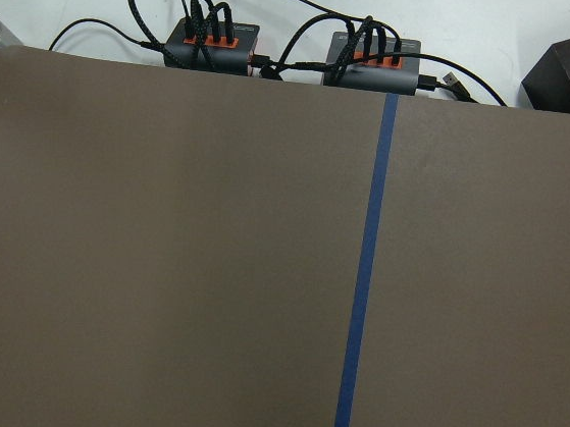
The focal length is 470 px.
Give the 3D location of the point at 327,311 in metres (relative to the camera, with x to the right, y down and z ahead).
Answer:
(0.032, 0.074, 0.359)

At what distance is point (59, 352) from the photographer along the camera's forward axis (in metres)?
0.363

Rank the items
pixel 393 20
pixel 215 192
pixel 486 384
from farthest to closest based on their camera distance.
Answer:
1. pixel 393 20
2. pixel 215 192
3. pixel 486 384

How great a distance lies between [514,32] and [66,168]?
48.1 centimetres

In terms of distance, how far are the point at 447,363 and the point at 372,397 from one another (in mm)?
59

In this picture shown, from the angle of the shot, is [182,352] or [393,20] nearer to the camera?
[182,352]

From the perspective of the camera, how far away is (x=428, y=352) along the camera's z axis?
1.141 ft

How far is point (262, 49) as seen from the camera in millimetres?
534

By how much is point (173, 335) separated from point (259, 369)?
0.232 ft

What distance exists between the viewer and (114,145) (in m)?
0.402

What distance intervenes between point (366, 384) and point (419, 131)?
0.202 metres

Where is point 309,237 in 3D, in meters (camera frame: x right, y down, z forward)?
(0.019, 0.019, 0.373)

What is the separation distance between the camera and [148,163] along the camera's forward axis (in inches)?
15.58

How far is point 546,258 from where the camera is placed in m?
0.359

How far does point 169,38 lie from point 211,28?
0.155 ft

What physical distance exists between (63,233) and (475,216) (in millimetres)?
332

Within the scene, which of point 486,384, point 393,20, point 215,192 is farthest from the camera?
point 393,20

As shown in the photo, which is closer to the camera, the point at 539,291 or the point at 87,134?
the point at 539,291

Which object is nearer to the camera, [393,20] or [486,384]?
[486,384]

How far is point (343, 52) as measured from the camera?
43.7cm

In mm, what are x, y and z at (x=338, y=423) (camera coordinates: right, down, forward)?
(38, 150, 340)

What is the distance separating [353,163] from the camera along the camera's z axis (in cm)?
38.5

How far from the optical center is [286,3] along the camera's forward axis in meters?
0.547
